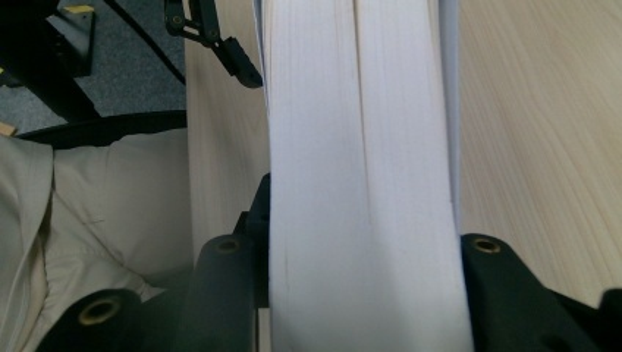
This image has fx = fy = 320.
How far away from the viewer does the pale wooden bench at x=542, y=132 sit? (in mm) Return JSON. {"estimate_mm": 319}
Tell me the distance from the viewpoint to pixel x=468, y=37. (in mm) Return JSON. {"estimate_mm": 363}
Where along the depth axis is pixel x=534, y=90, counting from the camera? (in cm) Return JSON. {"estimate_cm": 33.6}
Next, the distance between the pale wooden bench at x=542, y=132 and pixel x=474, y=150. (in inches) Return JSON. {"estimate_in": 2.8}
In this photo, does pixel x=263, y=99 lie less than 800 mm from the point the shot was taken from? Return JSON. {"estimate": true}
